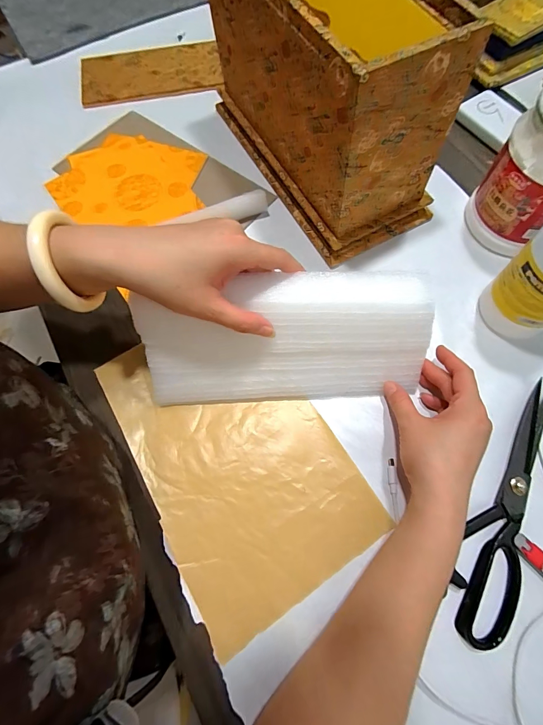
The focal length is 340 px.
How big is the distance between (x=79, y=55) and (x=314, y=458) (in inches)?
28.09

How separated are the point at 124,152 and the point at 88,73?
18.2cm

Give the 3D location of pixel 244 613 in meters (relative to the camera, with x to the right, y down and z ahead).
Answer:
(-0.020, 0.216, 0.301)

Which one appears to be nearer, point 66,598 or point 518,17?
point 66,598

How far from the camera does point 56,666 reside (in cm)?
16.9

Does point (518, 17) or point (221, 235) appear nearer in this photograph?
point (221, 235)

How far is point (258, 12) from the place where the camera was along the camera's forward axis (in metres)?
0.303

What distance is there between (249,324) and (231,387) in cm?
8.8

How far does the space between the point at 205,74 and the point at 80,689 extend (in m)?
0.699

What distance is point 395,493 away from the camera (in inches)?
12.37

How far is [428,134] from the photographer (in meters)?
0.307

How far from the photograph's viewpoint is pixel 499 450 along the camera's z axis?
312mm

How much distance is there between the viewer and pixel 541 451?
0.309 meters

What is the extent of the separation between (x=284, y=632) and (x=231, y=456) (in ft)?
0.503

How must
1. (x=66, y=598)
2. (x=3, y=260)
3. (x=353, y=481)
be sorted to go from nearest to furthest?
1. (x=66, y=598)
2. (x=3, y=260)
3. (x=353, y=481)

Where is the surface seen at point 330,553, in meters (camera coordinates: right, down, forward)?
(0.057, 0.174, 0.309)

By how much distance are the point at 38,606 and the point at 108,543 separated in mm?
44

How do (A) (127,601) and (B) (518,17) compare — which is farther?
(B) (518,17)

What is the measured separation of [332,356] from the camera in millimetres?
323

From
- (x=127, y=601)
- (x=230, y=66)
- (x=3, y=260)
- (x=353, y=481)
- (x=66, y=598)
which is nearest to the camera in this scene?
(x=66, y=598)

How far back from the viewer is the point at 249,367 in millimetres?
339

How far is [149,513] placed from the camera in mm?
334

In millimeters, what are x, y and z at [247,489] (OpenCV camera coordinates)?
(-19, 122, 335)
